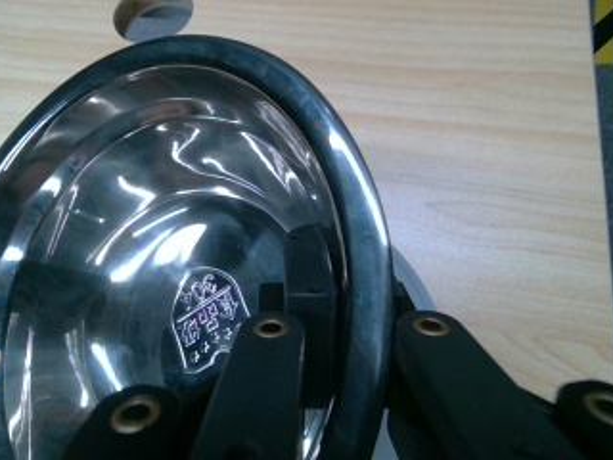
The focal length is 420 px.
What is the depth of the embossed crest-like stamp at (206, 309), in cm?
16.6
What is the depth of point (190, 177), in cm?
16.4
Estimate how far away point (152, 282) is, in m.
0.168
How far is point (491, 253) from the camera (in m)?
0.188
